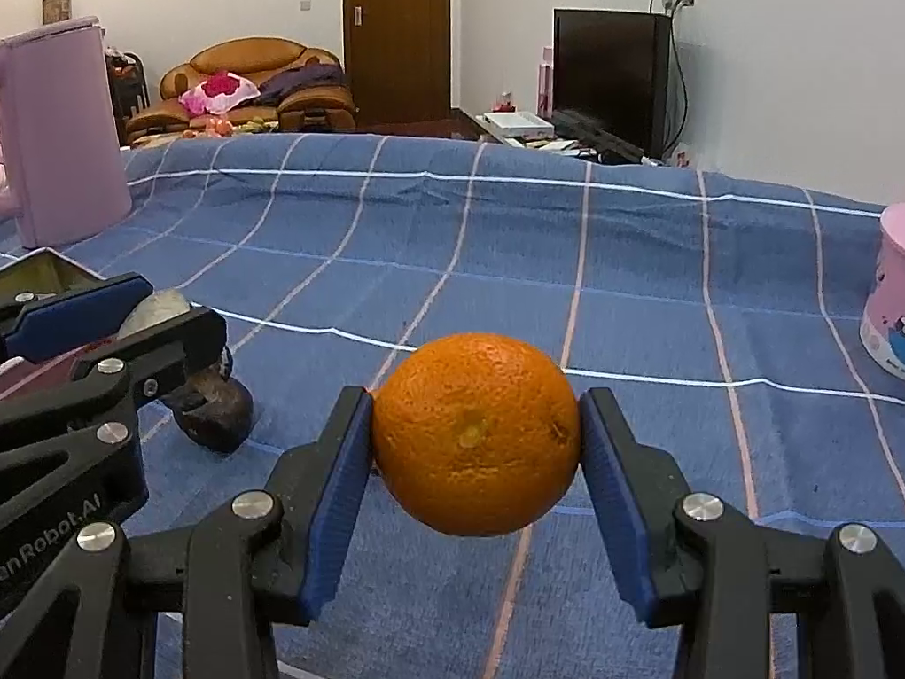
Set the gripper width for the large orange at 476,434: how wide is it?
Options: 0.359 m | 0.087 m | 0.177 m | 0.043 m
0.043 m
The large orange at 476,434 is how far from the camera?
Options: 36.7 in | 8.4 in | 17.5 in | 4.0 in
4.0 in
